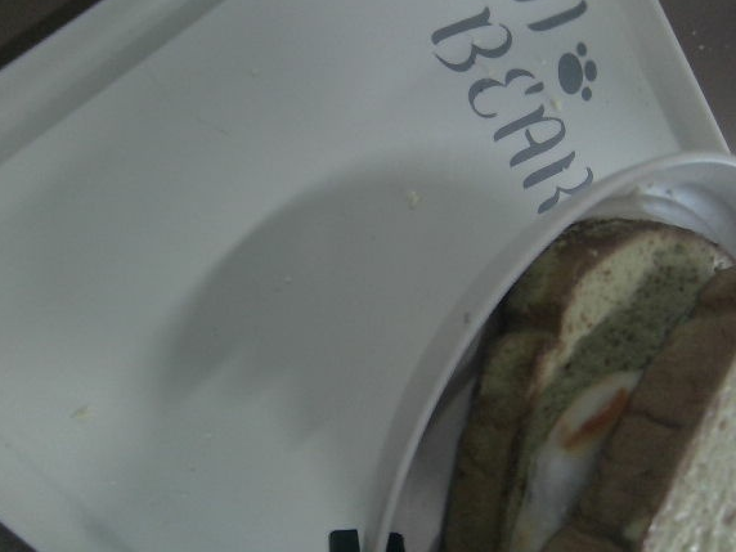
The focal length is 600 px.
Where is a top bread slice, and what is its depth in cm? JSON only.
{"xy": [591, 310], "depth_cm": 14.8}
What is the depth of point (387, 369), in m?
0.200
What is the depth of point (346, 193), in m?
0.190
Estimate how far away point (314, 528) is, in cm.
19.3
